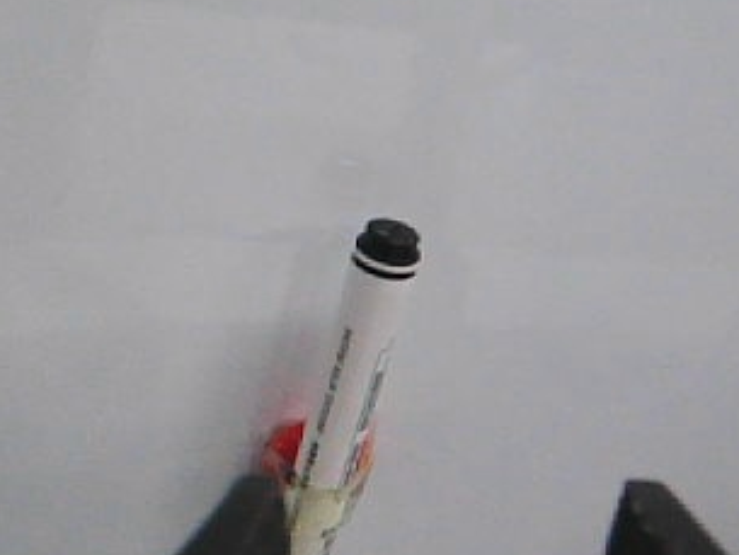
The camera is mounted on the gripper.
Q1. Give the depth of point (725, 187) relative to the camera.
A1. Approx. 0.307m.

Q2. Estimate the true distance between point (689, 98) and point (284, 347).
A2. Approx. 0.118m.

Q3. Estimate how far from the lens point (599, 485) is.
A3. Approx. 0.350m.

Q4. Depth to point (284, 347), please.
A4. Approx. 0.297m.

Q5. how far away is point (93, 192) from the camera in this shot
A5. Approx. 0.261m.

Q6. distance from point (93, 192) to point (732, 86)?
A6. Approx. 0.156m.

